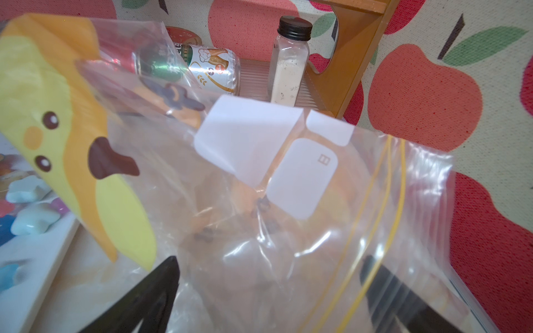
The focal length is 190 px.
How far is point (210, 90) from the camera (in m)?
0.23
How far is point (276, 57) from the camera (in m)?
0.25
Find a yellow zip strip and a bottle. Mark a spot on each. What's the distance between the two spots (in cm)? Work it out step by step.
Yellow zip strip: at (371, 276), depth ≈ 9.0 cm
Bottle: at (291, 47), depth ≈ 23.6 cm
Gap across the image ≈ 18.6 cm
Depth gap = 23.6 - 9.0 = 14.6 cm
Distance = √(gap across the image² + depth gap²) = √(18.6² + 14.6²) = 23.6 cm
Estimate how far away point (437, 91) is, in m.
0.26
